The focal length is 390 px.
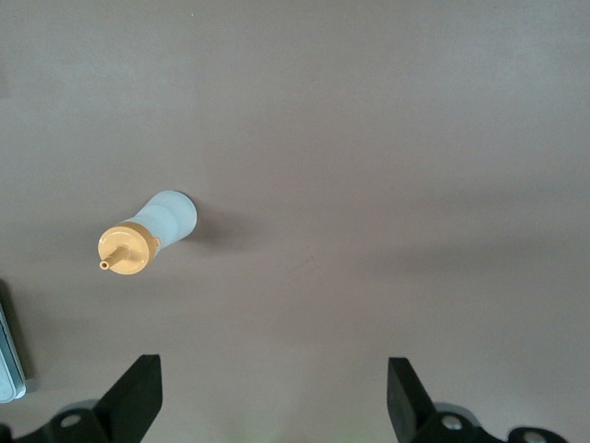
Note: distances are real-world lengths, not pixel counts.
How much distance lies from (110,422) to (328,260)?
45.4 centimetres

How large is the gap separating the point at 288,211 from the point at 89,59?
0.32 metres

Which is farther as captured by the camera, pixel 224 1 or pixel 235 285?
pixel 235 285

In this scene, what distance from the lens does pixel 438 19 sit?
0.47 m

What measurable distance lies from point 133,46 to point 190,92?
0.289 ft

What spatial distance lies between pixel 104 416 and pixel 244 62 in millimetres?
457

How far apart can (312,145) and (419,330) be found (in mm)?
322

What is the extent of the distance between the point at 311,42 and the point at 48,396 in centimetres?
67.9

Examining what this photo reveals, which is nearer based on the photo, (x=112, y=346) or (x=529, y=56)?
(x=529, y=56)

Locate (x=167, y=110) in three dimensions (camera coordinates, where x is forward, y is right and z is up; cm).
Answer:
(50.8, -16.7, 14.5)

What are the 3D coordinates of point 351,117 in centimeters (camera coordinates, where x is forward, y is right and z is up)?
(50.3, 7.4, 13.6)

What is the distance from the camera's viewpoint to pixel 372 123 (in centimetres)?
50.4

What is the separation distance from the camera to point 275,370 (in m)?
0.60

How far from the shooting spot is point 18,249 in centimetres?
56.6

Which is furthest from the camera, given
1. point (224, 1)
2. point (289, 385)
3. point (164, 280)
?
point (289, 385)

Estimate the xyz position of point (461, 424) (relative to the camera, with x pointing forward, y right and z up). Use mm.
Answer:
(101, 45, -54)

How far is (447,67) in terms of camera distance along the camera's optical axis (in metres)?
0.48

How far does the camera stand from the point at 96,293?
1.904 ft

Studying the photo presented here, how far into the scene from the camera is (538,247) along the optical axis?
541mm

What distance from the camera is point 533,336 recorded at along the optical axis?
57.8cm

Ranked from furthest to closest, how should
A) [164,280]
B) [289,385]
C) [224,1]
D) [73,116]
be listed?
[289,385], [164,280], [73,116], [224,1]

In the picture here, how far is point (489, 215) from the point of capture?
0.53 m

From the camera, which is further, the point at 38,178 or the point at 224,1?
the point at 38,178
